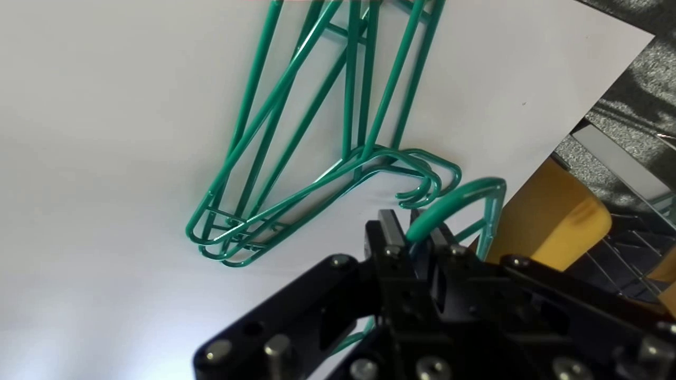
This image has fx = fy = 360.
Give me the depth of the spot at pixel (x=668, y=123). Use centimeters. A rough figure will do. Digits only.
152
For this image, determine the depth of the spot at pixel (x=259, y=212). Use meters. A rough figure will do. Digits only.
0.44
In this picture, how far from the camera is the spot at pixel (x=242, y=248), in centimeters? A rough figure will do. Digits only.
50
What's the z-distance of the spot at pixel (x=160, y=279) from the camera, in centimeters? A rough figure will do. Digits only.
52
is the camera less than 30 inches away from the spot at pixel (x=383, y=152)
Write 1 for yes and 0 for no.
1
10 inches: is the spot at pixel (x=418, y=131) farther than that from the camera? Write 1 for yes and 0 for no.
1
